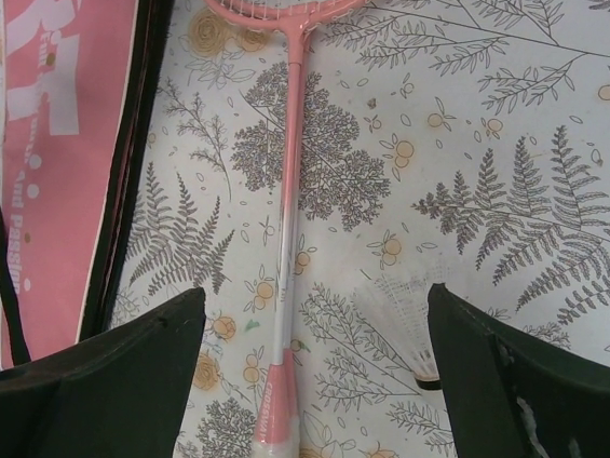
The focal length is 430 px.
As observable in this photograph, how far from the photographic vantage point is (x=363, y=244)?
0.267 m

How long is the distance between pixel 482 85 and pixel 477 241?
0.293 feet

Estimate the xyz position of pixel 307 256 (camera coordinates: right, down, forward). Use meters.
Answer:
(0.002, 0.018, 0.283)

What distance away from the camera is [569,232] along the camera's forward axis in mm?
220

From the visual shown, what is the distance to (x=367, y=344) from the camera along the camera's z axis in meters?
0.263

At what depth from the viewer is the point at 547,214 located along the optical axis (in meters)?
0.225

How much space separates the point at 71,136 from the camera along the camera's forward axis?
1.138 ft

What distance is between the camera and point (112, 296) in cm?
35.1

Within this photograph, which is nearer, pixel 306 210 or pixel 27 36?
pixel 306 210

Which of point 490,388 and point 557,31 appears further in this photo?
point 557,31

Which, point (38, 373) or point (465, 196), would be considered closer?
point (38, 373)

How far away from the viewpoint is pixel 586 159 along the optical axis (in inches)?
8.58

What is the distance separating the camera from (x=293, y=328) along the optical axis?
28.5 centimetres

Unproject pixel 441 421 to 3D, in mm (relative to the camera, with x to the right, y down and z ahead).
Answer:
(80, 114, 243)

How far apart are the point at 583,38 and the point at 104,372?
10.49 inches

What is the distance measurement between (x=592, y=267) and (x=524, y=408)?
0.176 metres

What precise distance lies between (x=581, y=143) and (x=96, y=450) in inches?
9.79
